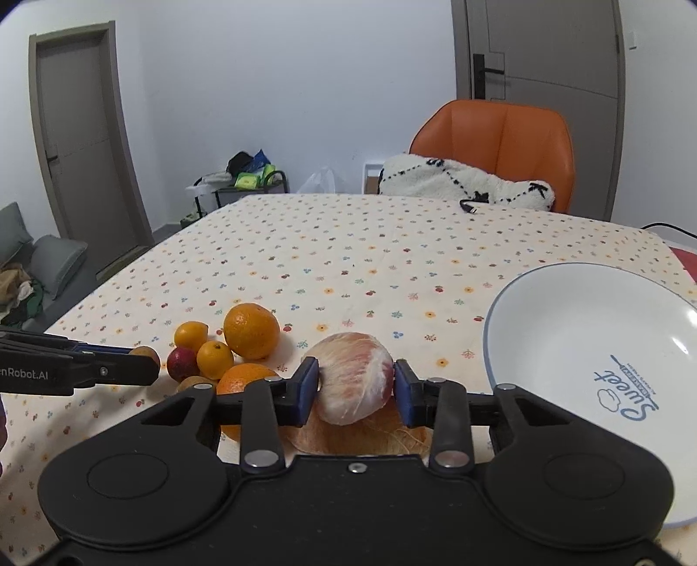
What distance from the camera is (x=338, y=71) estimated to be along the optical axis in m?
1.42

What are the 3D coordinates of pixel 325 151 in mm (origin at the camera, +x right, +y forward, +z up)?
(-183, 1705, 760)

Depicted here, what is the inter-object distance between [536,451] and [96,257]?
2.84 metres

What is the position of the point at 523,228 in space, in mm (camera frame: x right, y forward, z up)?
(204, 359, 72)

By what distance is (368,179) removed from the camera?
1.62 metres

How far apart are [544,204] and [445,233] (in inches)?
17.25

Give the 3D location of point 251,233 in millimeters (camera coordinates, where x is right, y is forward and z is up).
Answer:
(-136, 398, 69)

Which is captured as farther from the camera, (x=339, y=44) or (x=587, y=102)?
(x=339, y=44)

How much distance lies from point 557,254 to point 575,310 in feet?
0.41

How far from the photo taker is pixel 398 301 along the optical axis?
254 millimetres

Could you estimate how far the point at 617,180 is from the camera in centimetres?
118.0

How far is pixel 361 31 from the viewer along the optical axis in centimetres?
126.4

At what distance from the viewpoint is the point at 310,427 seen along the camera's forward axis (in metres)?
0.15

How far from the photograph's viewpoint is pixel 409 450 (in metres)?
0.14

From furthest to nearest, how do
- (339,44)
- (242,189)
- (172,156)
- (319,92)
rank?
(172,156), (242,189), (319,92), (339,44)

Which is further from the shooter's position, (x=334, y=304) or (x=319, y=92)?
(x=319, y=92)

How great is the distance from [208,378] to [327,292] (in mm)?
123

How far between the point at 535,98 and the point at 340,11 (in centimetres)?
106.5

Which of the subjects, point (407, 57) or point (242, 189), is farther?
point (242, 189)

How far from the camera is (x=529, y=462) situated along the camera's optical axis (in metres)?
0.05

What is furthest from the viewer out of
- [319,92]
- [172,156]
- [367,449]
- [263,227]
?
[172,156]

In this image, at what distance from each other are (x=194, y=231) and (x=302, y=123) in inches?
58.25

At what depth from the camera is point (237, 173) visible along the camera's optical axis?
177.5cm
